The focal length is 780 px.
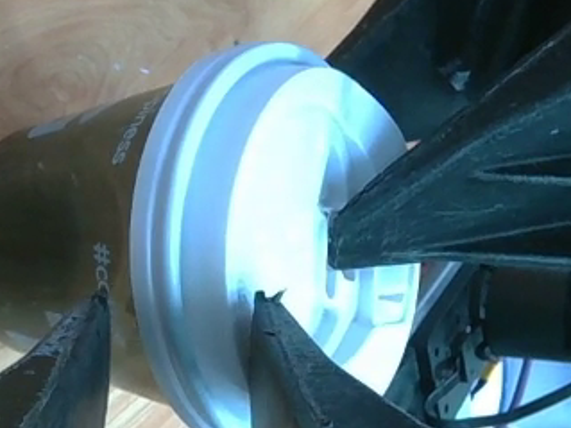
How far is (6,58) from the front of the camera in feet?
0.714

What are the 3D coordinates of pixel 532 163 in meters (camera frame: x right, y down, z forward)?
(0.053, -0.011, 0.179)

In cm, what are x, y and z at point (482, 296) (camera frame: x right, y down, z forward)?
(12.7, 5.5, 53.1)

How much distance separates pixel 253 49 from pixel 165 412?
0.164 metres

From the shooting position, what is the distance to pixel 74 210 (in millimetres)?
165

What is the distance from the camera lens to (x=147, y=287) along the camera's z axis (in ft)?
0.451

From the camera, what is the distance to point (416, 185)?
0.550 ft

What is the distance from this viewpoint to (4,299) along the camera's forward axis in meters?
0.189

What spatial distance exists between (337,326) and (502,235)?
49mm

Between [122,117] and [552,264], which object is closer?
[122,117]

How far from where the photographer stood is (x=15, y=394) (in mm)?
91

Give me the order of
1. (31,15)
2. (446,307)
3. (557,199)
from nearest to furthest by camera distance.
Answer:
(557,199), (31,15), (446,307)

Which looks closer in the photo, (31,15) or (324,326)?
(324,326)

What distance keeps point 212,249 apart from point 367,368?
0.187ft

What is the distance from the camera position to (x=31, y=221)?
17.5cm

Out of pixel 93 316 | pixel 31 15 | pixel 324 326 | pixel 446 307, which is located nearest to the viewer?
pixel 93 316

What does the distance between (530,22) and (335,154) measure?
0.077 metres

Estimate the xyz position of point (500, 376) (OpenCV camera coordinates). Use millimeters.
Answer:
(157, 122, 601)

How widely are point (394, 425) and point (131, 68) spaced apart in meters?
0.201

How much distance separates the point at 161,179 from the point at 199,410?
0.146 ft

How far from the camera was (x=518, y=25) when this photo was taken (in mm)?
211

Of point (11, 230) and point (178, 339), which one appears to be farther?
point (11, 230)

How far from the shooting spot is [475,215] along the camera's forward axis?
0.600 ft
